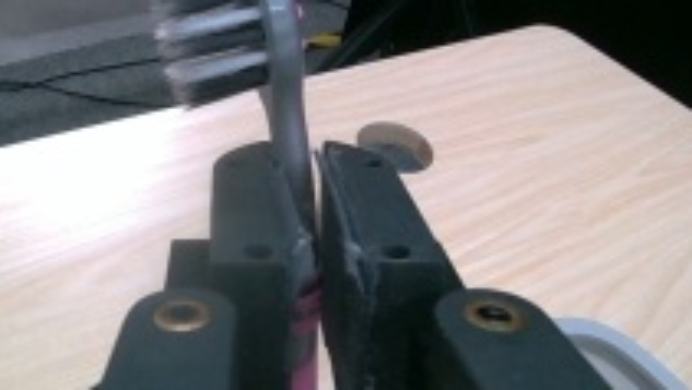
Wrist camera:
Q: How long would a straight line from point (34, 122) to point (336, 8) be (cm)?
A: 98.0 centimetres.
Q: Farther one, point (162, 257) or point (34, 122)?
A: Point (34, 122).
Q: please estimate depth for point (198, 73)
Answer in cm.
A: 9.1 centimetres.
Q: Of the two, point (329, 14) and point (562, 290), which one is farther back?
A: Point (329, 14).
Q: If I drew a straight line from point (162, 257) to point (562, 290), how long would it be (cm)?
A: 21.3 centimetres.
